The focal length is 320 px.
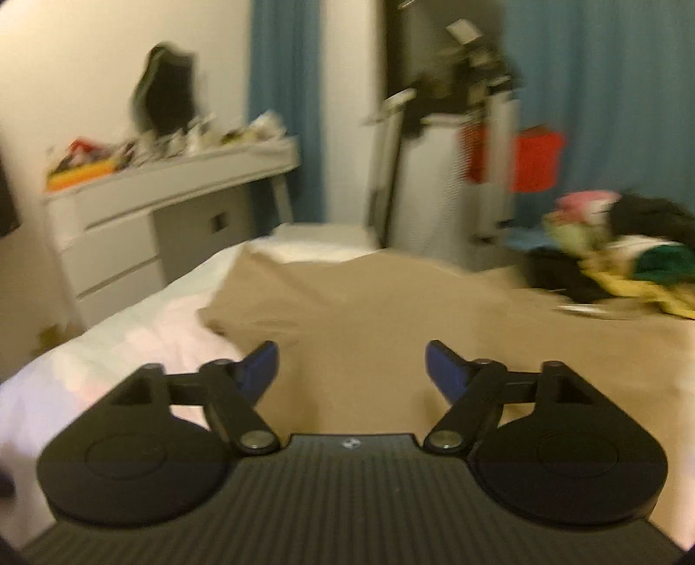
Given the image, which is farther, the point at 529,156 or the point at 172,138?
the point at 172,138

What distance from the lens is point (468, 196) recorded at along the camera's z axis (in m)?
1.340

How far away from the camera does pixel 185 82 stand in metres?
1.224

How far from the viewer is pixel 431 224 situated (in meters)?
1.498

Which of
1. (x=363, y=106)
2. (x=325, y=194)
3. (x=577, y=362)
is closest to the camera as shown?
(x=577, y=362)

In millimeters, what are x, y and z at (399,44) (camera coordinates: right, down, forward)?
(237, -1158, 1340)

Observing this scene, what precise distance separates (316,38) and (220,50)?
20.75 inches

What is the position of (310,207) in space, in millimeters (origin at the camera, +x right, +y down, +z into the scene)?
(-231, -352, 1721)

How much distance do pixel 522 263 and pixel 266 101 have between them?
150.6cm

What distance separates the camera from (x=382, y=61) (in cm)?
138.3

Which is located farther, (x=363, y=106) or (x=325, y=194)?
(x=325, y=194)

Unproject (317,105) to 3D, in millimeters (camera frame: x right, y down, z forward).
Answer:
(-181, -856, 1495)

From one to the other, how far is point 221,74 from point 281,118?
0.435 metres

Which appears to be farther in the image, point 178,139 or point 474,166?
point 178,139

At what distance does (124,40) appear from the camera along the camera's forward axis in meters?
0.857

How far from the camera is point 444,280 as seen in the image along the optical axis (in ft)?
1.166

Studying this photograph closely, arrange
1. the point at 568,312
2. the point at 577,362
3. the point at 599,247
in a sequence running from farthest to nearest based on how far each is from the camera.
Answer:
the point at 599,247
the point at 568,312
the point at 577,362

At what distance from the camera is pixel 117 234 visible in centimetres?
82.3

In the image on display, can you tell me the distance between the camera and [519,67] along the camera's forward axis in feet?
3.085

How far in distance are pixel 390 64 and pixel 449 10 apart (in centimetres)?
44.2

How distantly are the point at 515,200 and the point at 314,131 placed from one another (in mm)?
1030

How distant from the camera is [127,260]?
873 mm

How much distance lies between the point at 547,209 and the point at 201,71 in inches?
68.68
